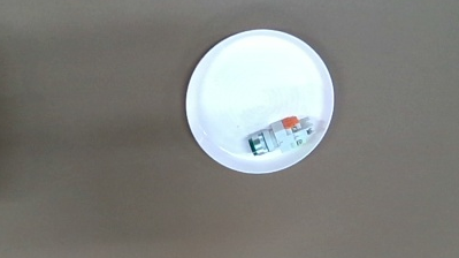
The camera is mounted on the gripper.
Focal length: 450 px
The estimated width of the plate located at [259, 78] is 18.4 centimetres.
